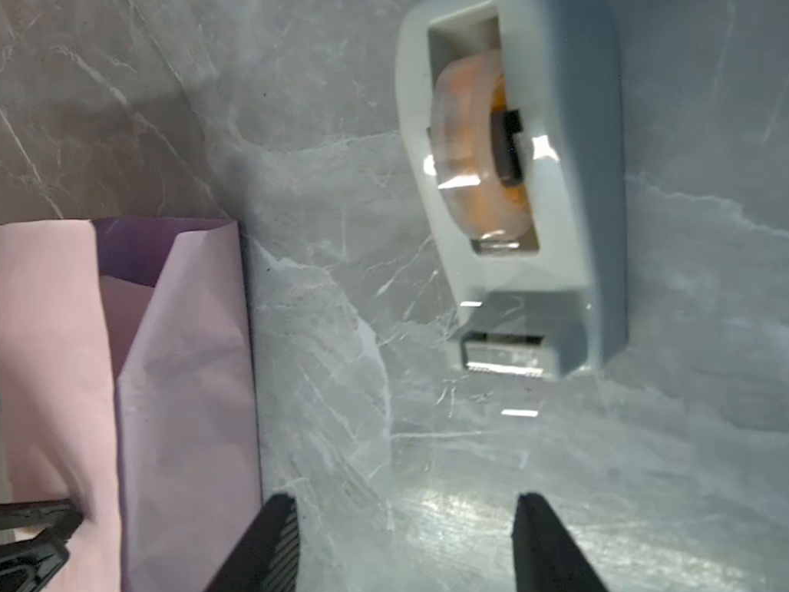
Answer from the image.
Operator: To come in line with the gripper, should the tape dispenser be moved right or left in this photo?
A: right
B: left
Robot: B
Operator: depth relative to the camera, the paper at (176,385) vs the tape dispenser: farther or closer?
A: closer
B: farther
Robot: B
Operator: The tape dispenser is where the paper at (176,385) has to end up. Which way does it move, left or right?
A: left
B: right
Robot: B
